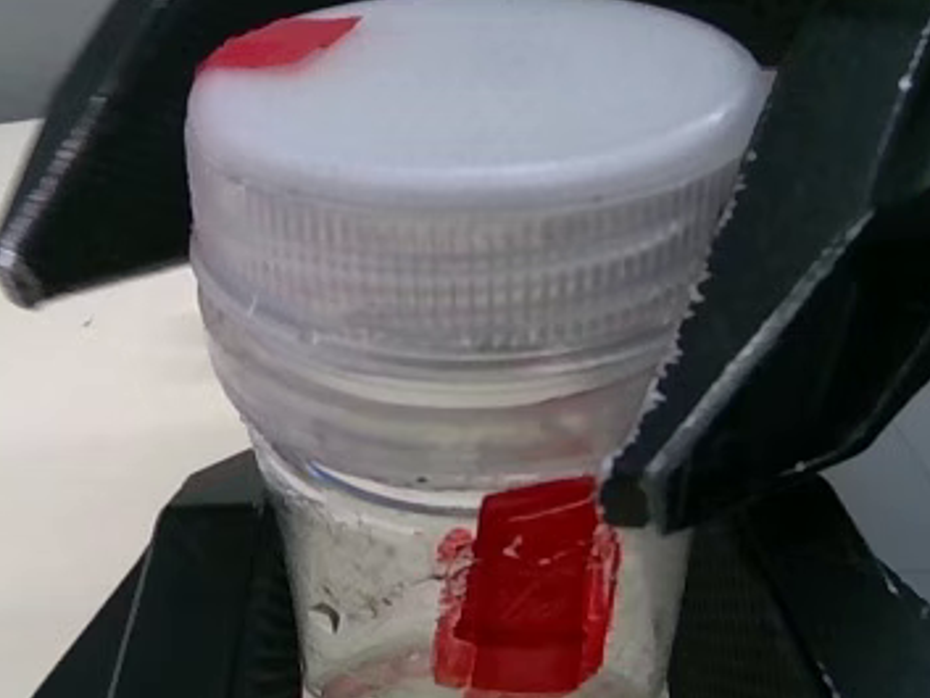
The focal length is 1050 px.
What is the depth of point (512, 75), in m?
0.066
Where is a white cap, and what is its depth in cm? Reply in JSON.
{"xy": [462, 193], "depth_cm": 5.5}
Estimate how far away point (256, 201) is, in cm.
6.1
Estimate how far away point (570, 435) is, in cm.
6.2
